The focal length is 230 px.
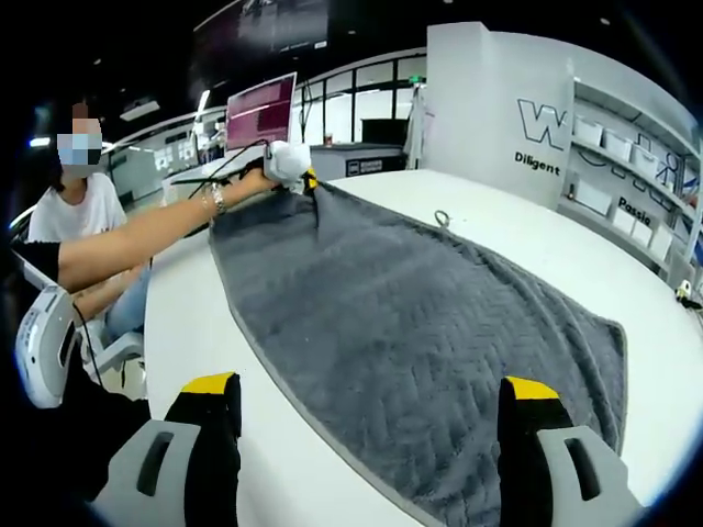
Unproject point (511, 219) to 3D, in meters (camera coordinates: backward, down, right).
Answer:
(-0.530, -0.149, 0.401)

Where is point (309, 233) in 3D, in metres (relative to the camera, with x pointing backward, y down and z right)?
(-0.384, -0.069, -0.093)

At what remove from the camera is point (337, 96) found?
388.3 cm

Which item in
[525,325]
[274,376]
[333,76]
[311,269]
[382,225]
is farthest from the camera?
[333,76]

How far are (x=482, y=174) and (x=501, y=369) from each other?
2.643 meters

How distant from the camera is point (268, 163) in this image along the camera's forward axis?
34.0 centimetres

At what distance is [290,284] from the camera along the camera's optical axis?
0.878 feet

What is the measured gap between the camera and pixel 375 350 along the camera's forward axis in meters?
0.195

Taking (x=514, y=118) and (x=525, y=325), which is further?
(x=514, y=118)

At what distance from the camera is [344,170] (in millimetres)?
2153

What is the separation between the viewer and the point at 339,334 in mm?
210

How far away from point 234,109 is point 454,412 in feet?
3.137

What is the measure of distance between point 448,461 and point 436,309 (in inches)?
6.17

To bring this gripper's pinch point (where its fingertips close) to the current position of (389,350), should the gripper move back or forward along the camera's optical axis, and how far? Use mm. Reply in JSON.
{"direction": "forward", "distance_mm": 67}

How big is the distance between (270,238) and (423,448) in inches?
14.28

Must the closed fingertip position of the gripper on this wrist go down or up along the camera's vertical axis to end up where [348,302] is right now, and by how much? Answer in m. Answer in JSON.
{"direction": "up", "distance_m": 0.025}

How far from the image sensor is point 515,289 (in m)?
0.268

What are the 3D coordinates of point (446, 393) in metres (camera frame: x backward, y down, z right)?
(-0.157, 0.094, 0.065)

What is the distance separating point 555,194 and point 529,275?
2363mm

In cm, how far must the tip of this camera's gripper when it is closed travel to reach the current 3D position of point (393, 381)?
5.2

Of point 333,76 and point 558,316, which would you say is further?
point 333,76

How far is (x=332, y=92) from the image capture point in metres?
3.928

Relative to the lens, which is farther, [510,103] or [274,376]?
[510,103]

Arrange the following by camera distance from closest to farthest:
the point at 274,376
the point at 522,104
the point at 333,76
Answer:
the point at 274,376
the point at 522,104
the point at 333,76

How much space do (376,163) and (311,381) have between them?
2536mm

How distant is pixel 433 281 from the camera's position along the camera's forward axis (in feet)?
0.910

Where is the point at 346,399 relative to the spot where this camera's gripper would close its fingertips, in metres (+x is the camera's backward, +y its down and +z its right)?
(-0.028, 0.038, -0.024)
